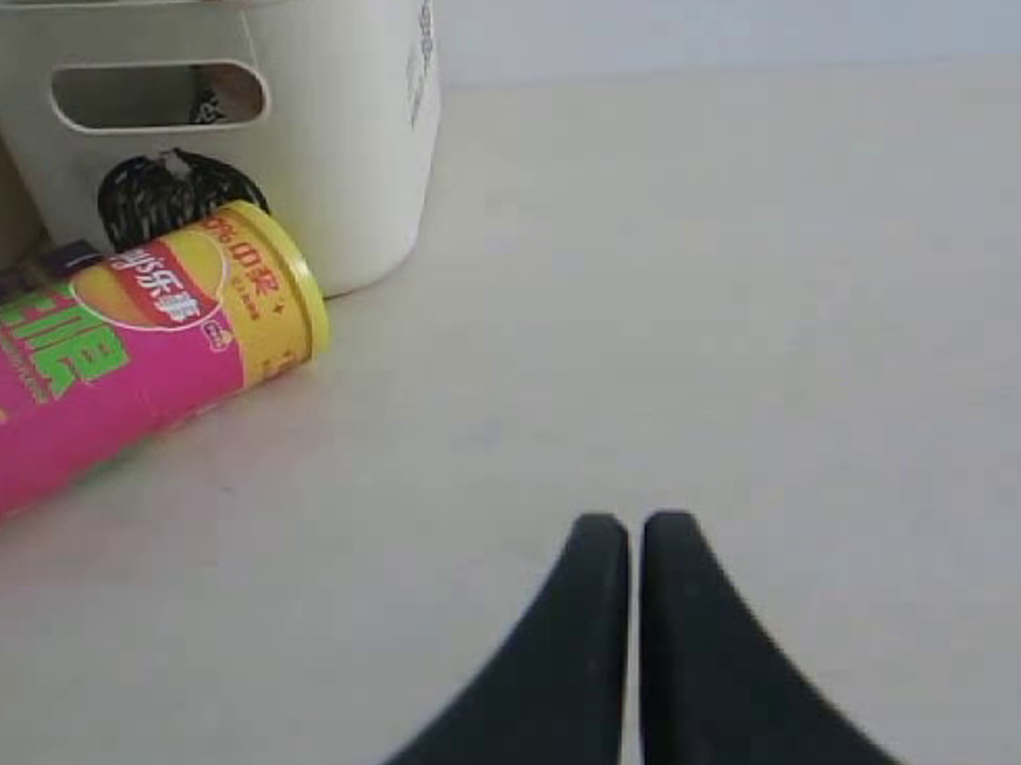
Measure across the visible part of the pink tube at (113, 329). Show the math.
True size ≈ 6.3 cm
Opposite edges: (82, 269), (164, 428)
Apparent size = √((164 − 82)² + (428 − 269)²) = 179 px
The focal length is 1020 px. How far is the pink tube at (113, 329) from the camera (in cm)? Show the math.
Distance from the camera = focal length × true size / apparent size = 1020 × 6.3 / 179 = 35.9 cm
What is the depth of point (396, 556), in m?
0.345
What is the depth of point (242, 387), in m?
0.393
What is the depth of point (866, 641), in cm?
31.4
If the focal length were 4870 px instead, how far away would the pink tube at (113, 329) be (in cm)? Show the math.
Distance from the camera = focal length × true size / apparent size = 4870 × 6.3 / 179 = 171.4 cm
